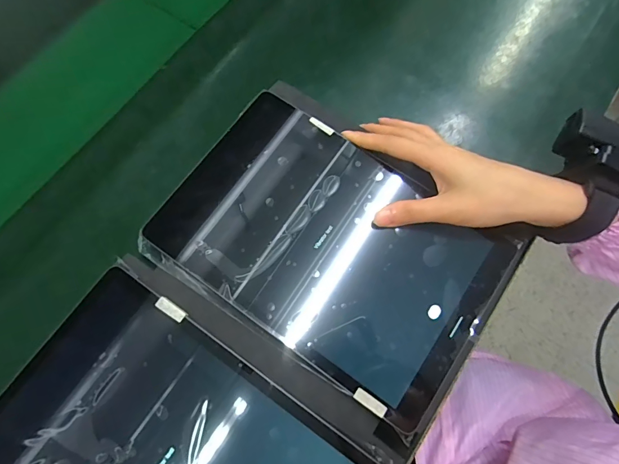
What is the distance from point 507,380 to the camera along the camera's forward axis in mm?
461

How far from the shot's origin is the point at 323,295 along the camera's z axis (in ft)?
0.96

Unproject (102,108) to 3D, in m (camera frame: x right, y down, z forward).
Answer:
(-0.201, -0.120, 0.383)

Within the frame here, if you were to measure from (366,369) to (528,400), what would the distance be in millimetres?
294

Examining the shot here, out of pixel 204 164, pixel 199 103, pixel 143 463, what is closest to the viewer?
pixel 143 463

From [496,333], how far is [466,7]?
2.824 ft

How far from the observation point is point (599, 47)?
15.08 inches

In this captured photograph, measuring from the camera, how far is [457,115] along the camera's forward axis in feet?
1.24

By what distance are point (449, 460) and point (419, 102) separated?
0.38m

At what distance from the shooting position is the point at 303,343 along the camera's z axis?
282 mm

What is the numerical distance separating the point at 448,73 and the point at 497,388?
0.36 metres

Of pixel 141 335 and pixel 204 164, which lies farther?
pixel 204 164

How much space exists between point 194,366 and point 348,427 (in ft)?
0.38

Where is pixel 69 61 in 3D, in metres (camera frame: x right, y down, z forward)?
(-0.245, -0.175, 0.404)

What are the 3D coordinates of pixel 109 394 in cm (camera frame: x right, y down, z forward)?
(-14.1, 11.5, 27.9)

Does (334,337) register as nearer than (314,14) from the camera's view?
Yes

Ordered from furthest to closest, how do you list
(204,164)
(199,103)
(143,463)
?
(199,103) > (204,164) > (143,463)

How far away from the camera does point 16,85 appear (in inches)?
15.49

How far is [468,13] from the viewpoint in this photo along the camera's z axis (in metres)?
0.42

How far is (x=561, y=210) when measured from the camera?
267mm

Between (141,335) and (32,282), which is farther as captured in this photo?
(32,282)

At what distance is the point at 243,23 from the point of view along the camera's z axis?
0.41 meters

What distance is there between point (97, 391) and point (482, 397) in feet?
1.29
